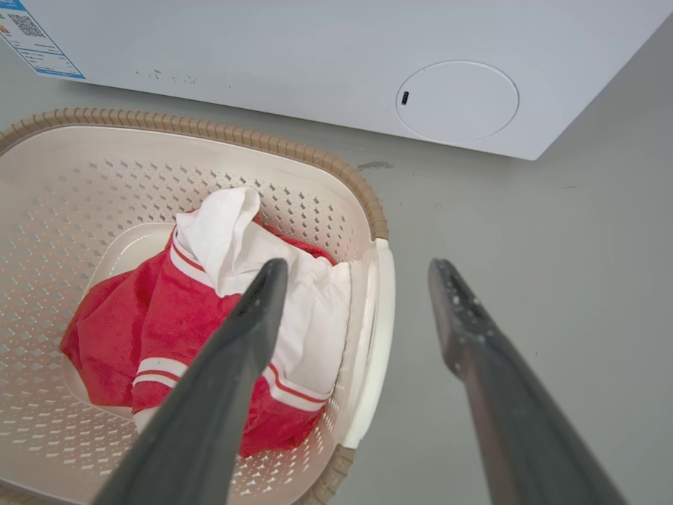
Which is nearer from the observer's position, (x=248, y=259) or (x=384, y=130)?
(x=248, y=259)

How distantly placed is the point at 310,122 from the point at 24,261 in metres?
0.32

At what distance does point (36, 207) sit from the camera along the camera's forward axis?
310mm

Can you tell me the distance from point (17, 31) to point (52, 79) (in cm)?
9.9

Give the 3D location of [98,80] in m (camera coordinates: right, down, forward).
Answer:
(-0.274, -0.198, 0.411)

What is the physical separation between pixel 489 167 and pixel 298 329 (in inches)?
12.11

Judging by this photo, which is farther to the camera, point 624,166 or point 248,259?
point 624,166

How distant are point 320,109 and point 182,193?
175mm

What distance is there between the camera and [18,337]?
313mm

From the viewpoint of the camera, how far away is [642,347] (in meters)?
0.35

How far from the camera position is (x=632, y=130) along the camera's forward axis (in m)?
0.45

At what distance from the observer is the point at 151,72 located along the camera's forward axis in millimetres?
383

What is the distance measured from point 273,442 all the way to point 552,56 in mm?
384

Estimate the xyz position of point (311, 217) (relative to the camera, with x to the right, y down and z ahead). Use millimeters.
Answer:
(-21, -29, 296)

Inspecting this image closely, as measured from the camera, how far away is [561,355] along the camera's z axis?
352 mm

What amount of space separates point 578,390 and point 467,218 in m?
0.21

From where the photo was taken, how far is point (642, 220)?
0.41 m

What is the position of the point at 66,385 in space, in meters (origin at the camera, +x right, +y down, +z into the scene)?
(-0.241, 0.119, 0.322)

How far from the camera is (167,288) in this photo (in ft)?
0.96

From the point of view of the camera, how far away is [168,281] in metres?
0.29
